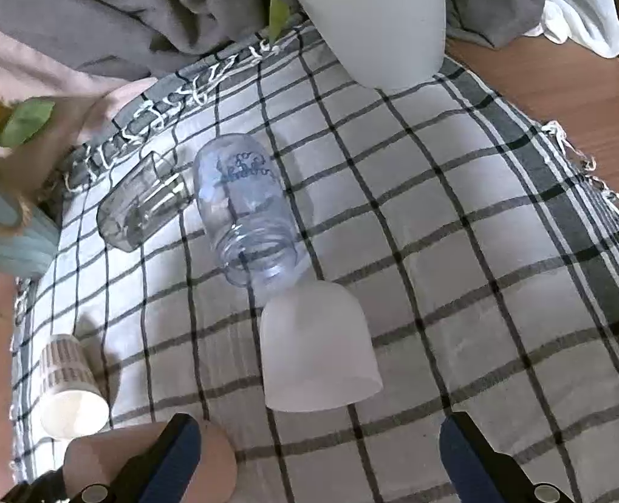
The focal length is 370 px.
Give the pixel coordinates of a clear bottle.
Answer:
(246, 212)

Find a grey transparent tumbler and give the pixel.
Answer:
[141,207]

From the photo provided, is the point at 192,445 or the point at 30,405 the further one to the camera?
the point at 30,405

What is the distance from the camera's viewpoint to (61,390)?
0.252 m

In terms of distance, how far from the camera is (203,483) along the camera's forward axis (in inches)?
7.68

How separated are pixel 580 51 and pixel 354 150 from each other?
305mm

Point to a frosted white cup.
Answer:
(316, 346)

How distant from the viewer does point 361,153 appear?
0.318 meters

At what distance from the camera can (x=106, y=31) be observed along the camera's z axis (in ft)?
1.172

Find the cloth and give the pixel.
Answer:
(467, 296)

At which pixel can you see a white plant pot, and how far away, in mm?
[375,15], 265 mm

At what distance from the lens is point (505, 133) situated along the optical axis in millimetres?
271

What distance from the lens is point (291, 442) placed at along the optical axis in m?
0.224

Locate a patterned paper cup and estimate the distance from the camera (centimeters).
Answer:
(71,382), 26.5 centimeters

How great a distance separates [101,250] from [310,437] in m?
0.342

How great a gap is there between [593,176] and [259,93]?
0.364 m

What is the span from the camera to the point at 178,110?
473 millimetres

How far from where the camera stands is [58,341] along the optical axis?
30.7 cm

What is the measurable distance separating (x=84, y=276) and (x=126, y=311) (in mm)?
118

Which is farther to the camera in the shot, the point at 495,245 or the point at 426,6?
the point at 426,6

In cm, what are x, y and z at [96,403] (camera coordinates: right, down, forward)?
(-19.5, 12.9, 27.8)

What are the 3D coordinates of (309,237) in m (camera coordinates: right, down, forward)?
(0.000, -0.011, 0.296)

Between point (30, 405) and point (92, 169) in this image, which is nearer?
point (30, 405)
